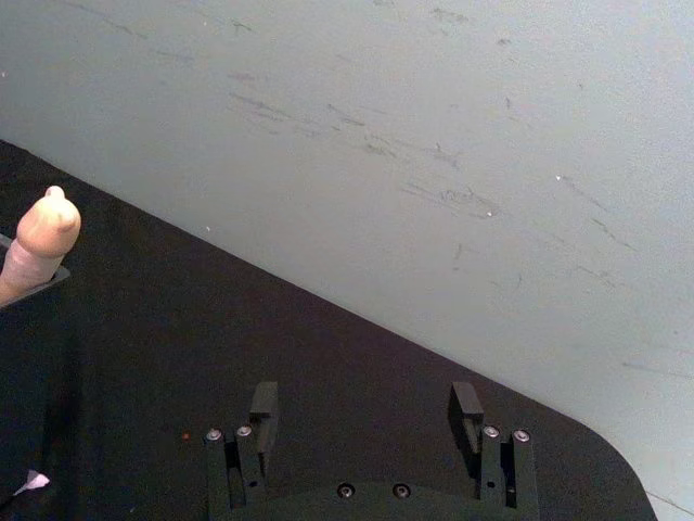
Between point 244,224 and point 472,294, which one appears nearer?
point 472,294

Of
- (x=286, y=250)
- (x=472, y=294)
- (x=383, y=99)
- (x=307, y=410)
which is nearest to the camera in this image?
(x=307, y=410)

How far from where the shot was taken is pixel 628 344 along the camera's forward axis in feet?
1.289

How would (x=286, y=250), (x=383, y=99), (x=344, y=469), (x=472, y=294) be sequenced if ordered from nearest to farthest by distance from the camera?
(x=344, y=469) → (x=383, y=99) → (x=472, y=294) → (x=286, y=250)

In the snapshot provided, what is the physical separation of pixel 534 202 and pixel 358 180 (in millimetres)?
159

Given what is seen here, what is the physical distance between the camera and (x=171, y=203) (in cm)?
47.8

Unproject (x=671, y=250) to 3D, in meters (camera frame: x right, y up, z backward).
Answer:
(0.274, 0.009, -0.355)

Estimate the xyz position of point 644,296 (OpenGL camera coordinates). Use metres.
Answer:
(0.265, -0.032, -0.374)

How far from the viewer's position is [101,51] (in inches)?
17.18

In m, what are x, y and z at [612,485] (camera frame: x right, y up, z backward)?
(0.236, -0.199, -0.374)

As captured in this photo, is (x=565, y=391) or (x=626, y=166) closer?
(x=626, y=166)

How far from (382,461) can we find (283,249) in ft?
0.765

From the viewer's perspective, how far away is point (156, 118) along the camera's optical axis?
44.6cm

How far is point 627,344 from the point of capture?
0.393m

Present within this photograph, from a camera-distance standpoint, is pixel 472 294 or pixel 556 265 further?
pixel 472 294

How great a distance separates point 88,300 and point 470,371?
1.158ft

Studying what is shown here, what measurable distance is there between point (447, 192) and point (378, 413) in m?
0.203

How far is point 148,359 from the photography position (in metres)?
0.321

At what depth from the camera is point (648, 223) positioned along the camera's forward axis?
1.155 feet

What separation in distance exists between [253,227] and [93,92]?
0.226 metres

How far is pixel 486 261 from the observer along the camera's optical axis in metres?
0.402

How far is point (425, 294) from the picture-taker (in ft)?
1.413

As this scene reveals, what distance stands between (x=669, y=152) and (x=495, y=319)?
0.653 ft
